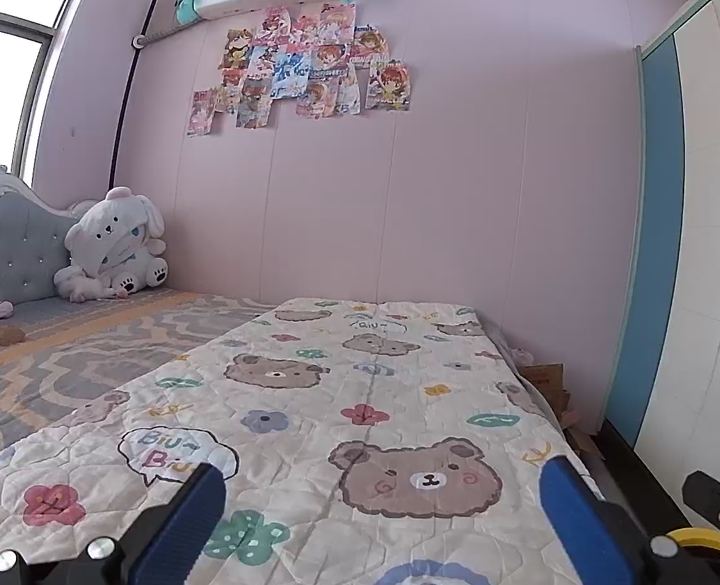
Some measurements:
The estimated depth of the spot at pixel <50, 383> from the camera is 0.67 metres.
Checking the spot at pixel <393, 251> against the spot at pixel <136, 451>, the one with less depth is the spot at pixel <136, 451>.
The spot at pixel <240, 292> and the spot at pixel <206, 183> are 0.64 metres apart.
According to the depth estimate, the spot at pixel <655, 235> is 1.36 metres from the camera.
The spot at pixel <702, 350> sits 0.93 metres from the camera.
